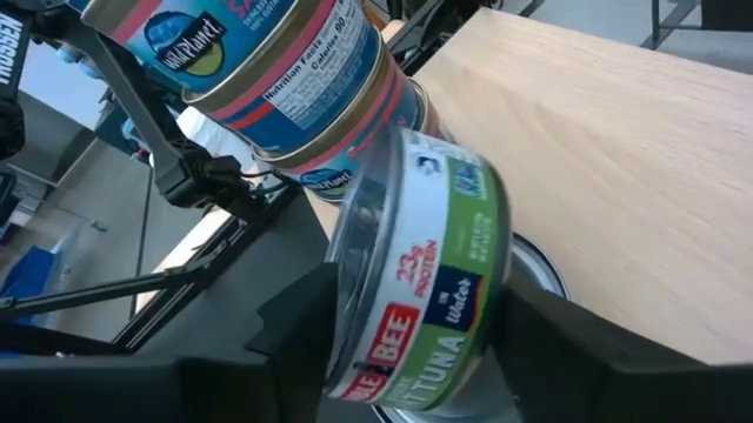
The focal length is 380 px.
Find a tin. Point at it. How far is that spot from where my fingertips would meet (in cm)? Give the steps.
Where the fingertips would meet: at (416, 279), depth ≈ 10.9 cm
Tin: at (294, 87), depth ≈ 14.0 cm
Forward = object depth - fingertip depth = 14.0 - 10.9 = 3.1 cm
Right of the fingertips ≈ -4.1 cm
Down from the fingertips ≈ -6.5 cm
Straight-line distance = √(forward² + right² + down²) = √(3.1² + (-4.1)² + (-6.5)²) = 8.3 cm
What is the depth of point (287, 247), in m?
0.531
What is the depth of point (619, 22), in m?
1.347
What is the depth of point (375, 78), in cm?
16.0
